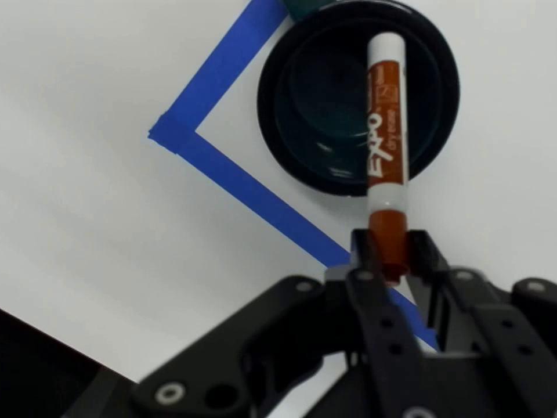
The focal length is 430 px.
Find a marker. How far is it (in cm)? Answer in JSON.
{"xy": [386, 48], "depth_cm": 19.5}
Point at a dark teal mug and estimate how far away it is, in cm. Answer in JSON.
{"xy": [311, 102], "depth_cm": 29.3}
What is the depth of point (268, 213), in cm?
34.5
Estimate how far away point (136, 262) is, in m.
0.368
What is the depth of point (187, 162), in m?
0.328
